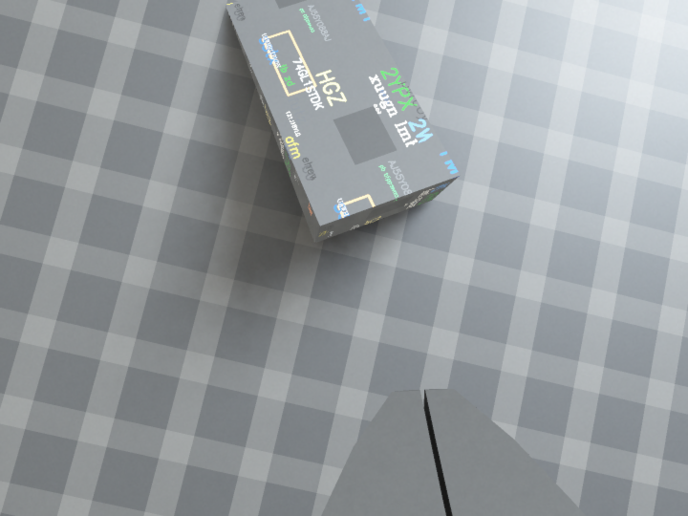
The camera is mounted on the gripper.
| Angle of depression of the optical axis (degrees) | 82 |
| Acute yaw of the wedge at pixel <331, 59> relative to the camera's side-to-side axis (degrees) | 69 |
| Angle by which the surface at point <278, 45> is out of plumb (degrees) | 67 |
